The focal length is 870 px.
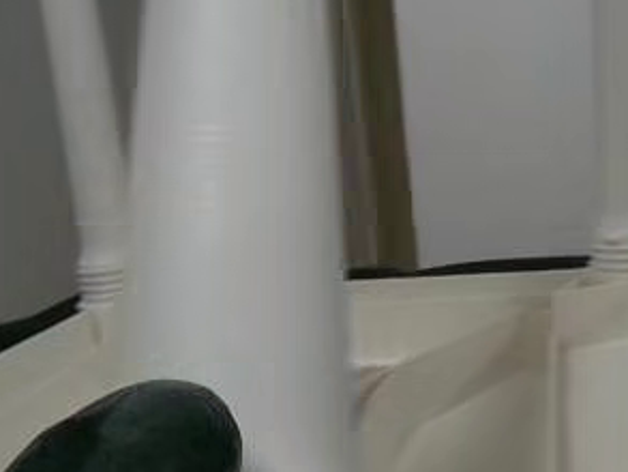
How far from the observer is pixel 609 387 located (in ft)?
1.200

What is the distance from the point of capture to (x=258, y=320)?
0.405ft

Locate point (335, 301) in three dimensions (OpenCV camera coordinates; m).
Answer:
(0.003, 0.010, 0.134)

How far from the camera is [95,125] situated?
1.812ft

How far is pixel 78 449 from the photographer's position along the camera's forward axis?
7.4cm

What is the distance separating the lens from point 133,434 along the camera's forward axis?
79 mm

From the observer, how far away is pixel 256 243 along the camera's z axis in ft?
0.430

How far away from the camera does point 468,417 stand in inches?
15.06

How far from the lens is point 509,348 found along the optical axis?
0.435m

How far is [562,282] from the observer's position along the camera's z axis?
0.468 metres
